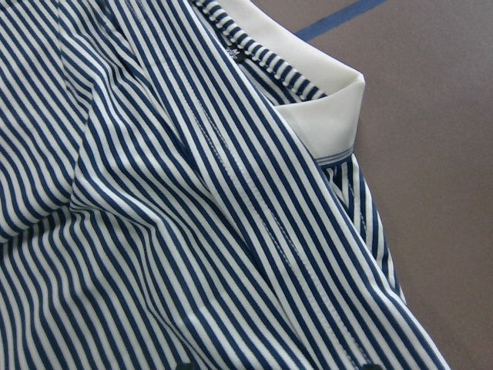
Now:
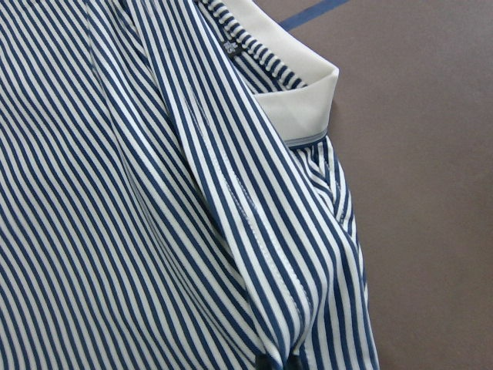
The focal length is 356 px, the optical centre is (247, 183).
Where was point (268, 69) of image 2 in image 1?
[277, 78]
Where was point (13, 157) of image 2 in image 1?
out of view
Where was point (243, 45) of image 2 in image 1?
[246, 52]
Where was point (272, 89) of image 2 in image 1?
[283, 100]
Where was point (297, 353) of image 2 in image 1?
out of view
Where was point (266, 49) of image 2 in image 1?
[274, 55]
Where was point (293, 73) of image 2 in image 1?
[308, 81]
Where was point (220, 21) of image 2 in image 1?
[218, 25]
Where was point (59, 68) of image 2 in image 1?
[23, 81]
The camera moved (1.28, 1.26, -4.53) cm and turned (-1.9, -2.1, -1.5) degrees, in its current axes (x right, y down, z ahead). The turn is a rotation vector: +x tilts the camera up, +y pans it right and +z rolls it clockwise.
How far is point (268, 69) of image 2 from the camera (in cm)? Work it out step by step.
Same point in image 1: (277, 78)
Lens distortion: small
Without the rotation = (277, 78) rotated by (1.9, 2.1, 1.5) degrees = (294, 66)
Disparity in x = 294 - 268 = 26 px
Pixels from centre = 294 - 247 = 47 px
Depth = (focal length * move right - pixels from centre * move ahead) / disparity = (356 * 1.28 - 47 * (-4.53)) / 26 = (455.68 - (-212.91)) / 26 = 668.59 / 26 = 25.7 cm
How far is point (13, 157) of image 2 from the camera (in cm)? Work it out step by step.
Same point in image 1: out of view, so can't triangulate
Estimated depth ~ 25.5 cm
